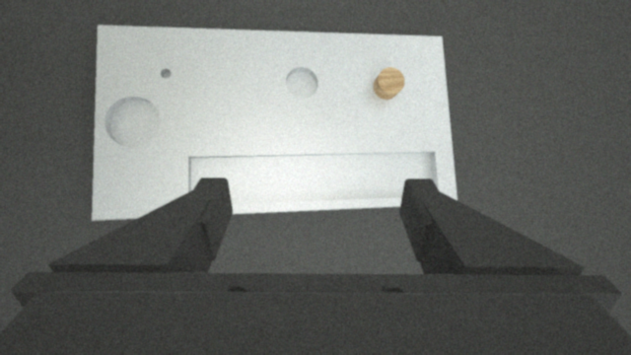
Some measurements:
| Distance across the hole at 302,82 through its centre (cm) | 2 centimetres |
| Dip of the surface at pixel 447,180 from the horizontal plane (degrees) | 0° |
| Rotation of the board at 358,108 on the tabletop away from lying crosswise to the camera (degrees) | 3° |
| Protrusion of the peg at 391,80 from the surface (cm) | 1 centimetre |
